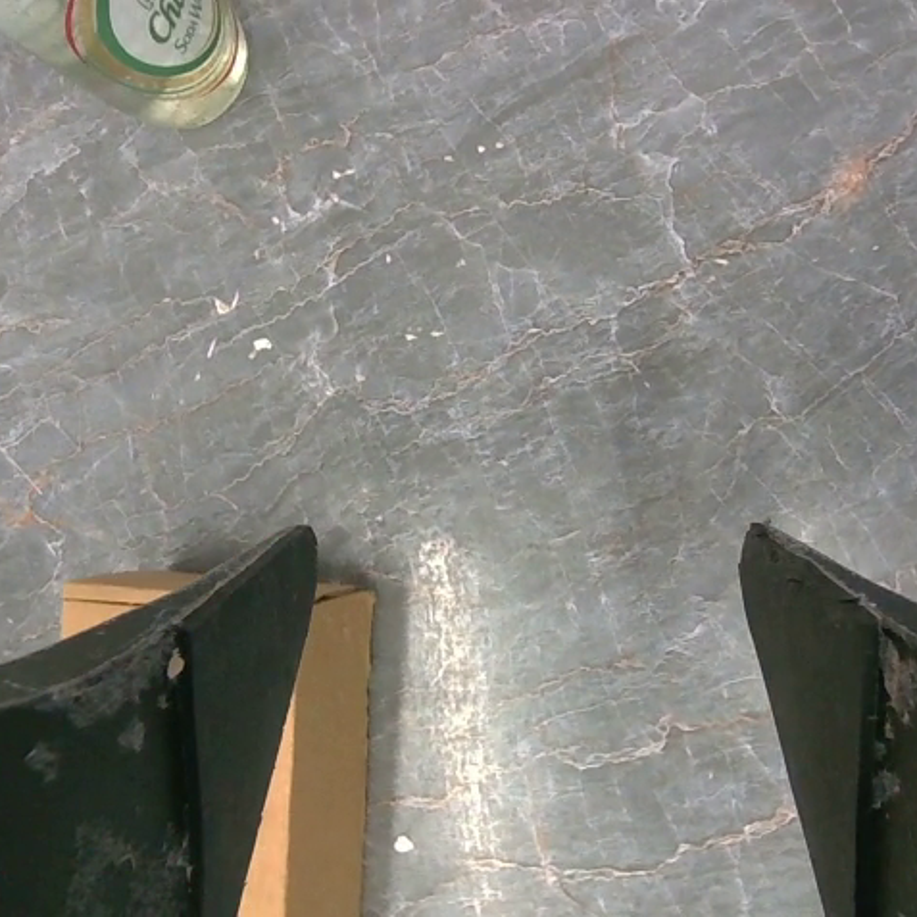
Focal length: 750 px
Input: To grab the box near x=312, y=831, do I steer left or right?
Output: Left
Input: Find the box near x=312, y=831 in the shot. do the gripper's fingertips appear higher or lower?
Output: Higher
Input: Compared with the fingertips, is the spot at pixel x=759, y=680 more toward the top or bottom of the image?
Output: Bottom
